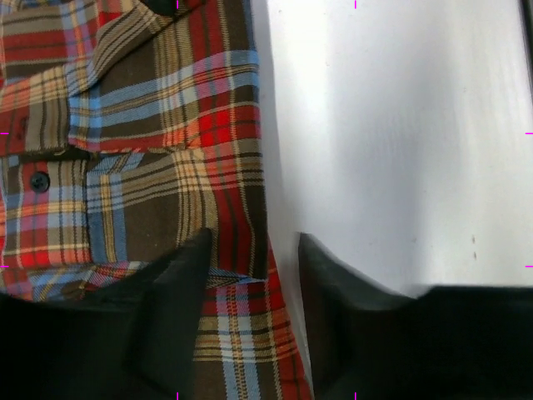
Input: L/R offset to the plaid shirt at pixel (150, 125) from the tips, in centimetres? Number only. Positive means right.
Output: -5.7
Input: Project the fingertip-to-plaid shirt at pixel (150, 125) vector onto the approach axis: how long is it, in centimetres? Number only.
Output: 6.2
